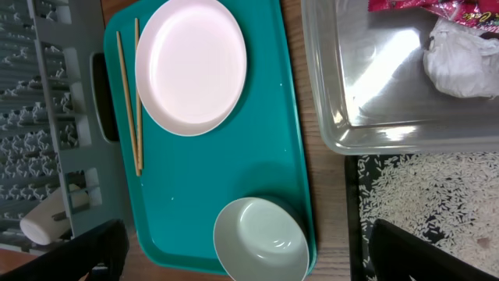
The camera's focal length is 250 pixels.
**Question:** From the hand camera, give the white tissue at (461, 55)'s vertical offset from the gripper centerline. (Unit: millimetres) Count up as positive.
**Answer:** +48

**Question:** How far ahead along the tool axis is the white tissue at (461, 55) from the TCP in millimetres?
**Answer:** 144

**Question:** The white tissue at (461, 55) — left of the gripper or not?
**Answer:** no

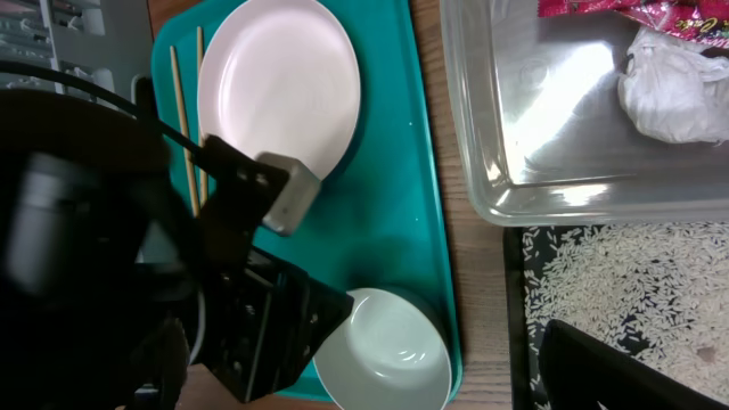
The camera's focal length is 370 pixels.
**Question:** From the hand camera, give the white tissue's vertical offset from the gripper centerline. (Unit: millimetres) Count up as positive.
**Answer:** +47

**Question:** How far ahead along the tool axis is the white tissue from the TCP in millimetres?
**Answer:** 144

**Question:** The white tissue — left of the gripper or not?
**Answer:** no

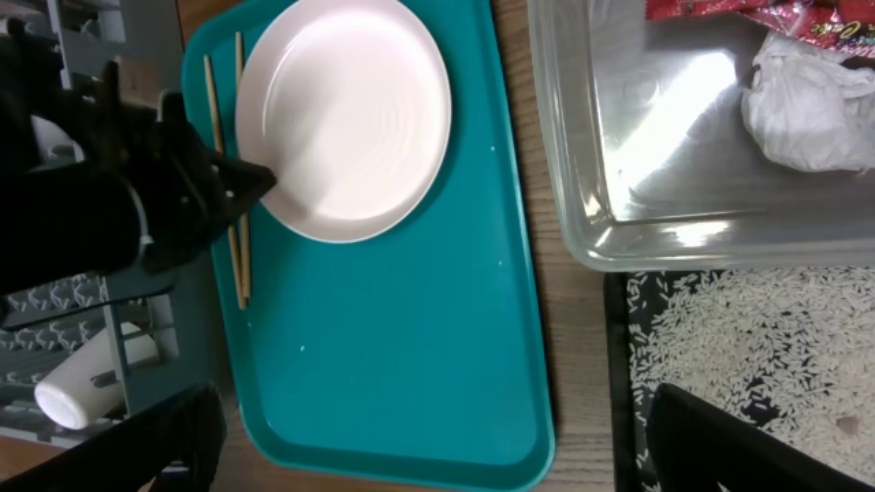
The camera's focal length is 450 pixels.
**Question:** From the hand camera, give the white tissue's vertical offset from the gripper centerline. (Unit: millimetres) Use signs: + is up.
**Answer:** +48

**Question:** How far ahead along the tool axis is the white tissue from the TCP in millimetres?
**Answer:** 144

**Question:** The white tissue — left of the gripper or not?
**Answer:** no

